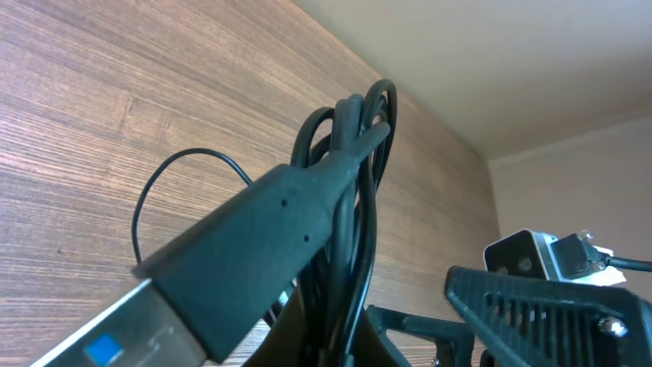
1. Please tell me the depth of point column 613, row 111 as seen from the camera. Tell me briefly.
768 mm from the camera.
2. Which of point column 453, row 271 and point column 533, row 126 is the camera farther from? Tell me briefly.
Probably point column 533, row 126.
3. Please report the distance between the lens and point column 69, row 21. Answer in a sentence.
Its depth is about 289 mm.
